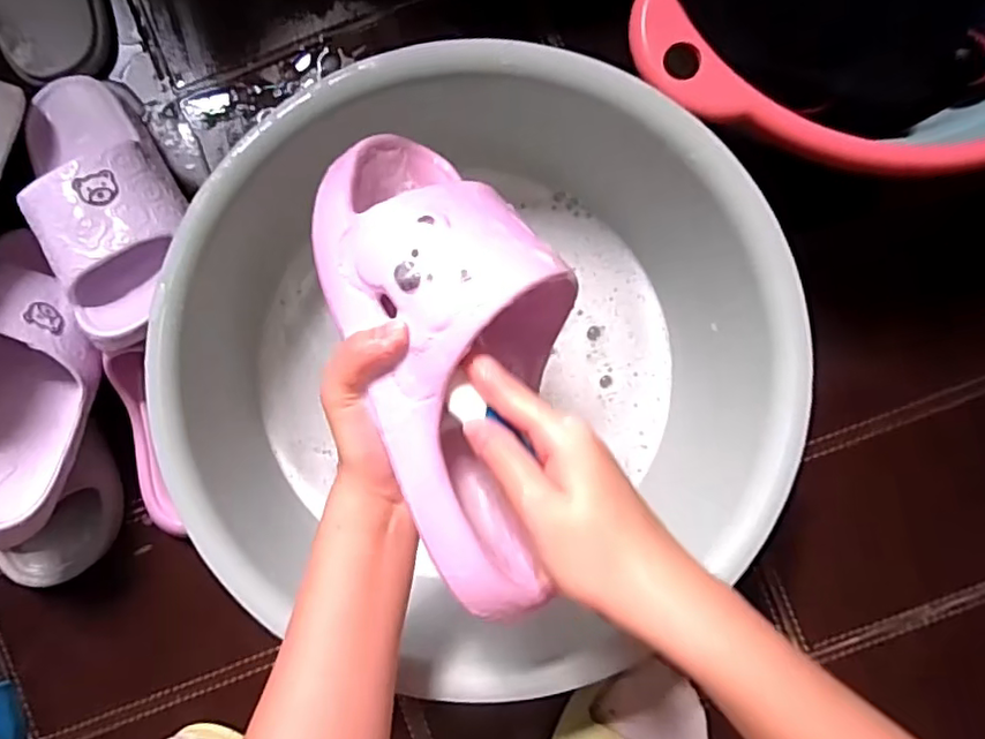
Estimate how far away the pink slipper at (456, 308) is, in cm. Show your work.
Edges: (365, 138), (547, 600)
True span across the line of sight ≈ 24.9 cm
Span in pixels = √((547 − 365)² + (600 − 138)²) = 497 px
Focal length ≈ 680 px
Depth = focal length × true span / span in pixels = 680 × 24.9 / 497 = 34.1 cm
